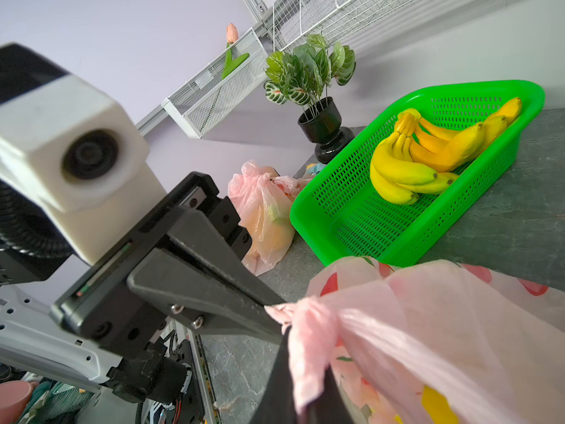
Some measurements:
The distance from the camera to the spot at [546, 253] is 252 mm.
Checking the spot at [139, 95] against the spot at [247, 183], the one with less depth is the spot at [247, 183].
The scene depth at the spot at [231, 352] is 470 mm.
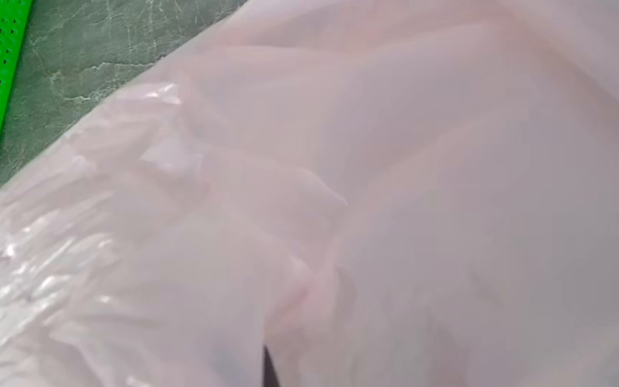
The distance from the camera to the spot at [44, 105] is 326 mm.
The scene depth at the spot at [105, 3] is 318 mm.
